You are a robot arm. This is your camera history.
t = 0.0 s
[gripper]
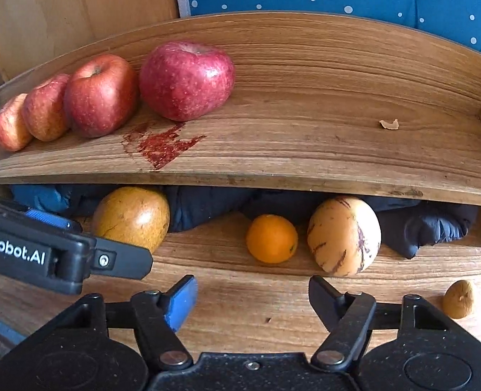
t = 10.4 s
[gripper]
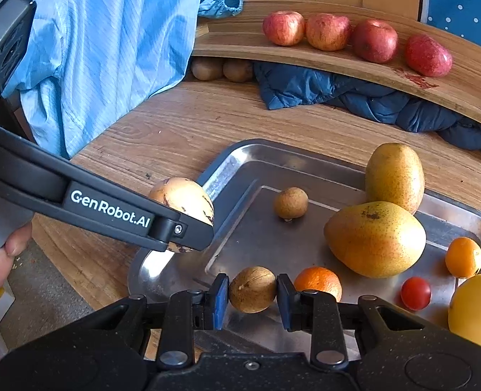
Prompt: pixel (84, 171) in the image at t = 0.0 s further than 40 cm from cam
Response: no

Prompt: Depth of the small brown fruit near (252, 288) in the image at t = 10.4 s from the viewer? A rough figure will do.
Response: about 13 cm

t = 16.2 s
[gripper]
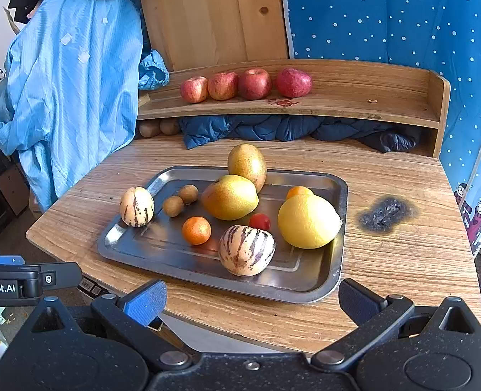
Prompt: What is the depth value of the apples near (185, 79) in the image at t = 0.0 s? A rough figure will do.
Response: about 16 cm

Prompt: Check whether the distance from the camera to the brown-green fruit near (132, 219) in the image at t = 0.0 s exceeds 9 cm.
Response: yes

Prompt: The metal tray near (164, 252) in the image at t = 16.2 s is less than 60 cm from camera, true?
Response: yes

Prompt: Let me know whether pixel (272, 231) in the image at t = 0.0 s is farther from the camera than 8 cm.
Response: yes

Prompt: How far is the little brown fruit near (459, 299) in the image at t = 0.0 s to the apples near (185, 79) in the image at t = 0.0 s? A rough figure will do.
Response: about 23 cm

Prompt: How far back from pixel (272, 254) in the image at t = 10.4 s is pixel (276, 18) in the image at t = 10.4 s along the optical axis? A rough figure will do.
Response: about 11 cm

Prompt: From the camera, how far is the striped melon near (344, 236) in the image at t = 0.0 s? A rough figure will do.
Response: about 14 cm

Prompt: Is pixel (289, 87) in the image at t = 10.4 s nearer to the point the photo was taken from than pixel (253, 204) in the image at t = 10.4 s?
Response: no

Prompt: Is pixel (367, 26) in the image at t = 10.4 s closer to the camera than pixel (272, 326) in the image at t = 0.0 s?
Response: no

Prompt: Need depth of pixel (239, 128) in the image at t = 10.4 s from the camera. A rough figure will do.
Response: about 33 cm

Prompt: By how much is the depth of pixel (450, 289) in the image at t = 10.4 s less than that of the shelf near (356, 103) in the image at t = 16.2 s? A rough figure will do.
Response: 27 cm

